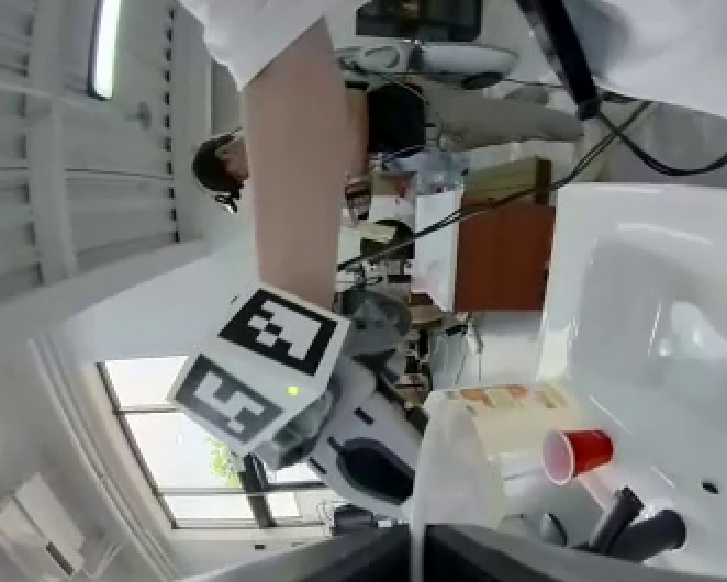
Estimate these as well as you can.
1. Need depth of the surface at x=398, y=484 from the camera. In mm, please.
198 mm
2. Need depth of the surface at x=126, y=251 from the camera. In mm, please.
2384 mm
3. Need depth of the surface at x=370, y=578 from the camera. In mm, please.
64 mm
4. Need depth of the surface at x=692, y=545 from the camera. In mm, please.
169 mm
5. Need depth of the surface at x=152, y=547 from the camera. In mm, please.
3878 mm
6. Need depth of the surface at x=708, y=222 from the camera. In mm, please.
230 mm
